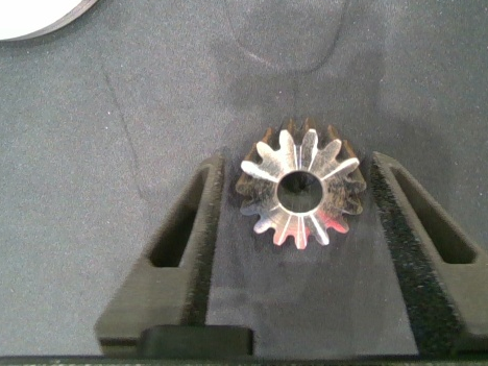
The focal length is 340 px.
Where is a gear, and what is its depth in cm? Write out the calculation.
Location: (300, 185)
Edges: (254, 214), (352, 152)
Span in pixels = sqrt((352 - 254)^2 + (214 - 152)^2) = 116 px
Real span ≈ 4.1 cm
Depth = focal length * real span / span in pixels = 340 * 4.1 / 116 = 12.0 cm
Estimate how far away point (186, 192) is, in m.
0.103
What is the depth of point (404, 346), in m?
0.157
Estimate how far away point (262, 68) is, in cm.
12.2
